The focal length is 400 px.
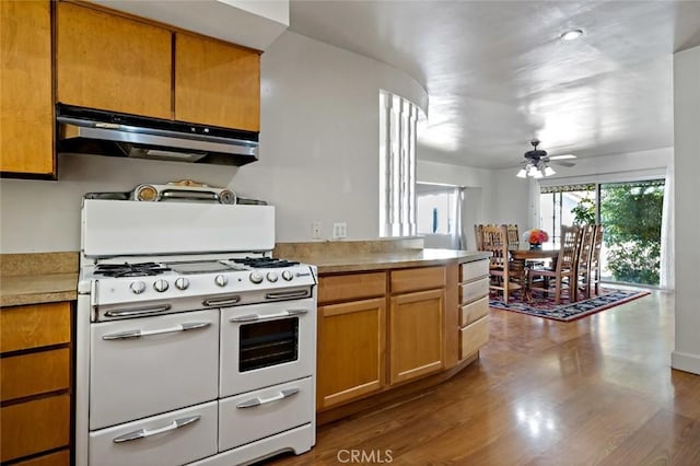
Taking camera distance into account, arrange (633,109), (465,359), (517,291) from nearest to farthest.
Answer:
1. (465,359)
2. (633,109)
3. (517,291)

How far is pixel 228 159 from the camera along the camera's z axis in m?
2.26

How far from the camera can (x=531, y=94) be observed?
377cm

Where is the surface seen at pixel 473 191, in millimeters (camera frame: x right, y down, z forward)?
(2682, -894, 8711)

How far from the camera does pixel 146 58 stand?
1887mm

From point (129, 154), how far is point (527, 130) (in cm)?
473

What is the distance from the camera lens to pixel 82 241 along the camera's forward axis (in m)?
1.90

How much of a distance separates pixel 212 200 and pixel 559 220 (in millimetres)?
7446

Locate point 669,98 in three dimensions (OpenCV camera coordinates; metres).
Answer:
(3.11, -1.30, 3.89)

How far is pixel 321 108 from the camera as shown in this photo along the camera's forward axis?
2.83 meters

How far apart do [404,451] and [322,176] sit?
177cm

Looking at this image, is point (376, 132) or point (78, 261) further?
point (376, 132)

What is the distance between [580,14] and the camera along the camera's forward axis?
2363 mm

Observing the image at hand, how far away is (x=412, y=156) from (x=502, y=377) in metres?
1.97

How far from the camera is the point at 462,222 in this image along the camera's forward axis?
8.58m

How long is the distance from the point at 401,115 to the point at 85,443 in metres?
3.08

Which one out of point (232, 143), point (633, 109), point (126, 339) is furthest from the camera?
point (633, 109)

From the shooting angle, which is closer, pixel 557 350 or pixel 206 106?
pixel 206 106

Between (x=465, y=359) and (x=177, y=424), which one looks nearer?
(x=177, y=424)

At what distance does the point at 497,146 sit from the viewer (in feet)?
20.4

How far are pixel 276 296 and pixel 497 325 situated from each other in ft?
10.5

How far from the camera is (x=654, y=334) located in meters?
3.96

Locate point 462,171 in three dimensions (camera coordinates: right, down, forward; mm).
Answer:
(2336, -1288, 8328)
